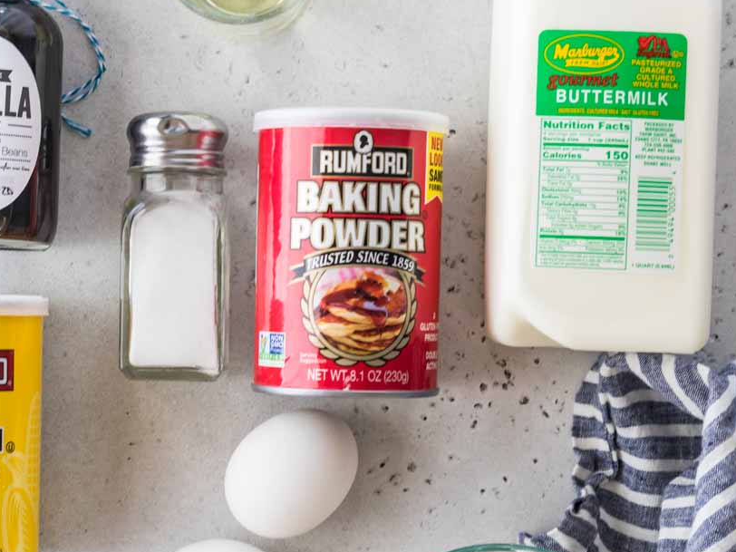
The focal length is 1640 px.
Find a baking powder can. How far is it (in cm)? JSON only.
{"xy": [349, 250], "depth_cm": 61.2}
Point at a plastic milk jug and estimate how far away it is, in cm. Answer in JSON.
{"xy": [605, 53], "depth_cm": 61.6}
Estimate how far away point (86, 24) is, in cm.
67.4
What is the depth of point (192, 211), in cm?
64.8
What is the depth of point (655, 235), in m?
0.62
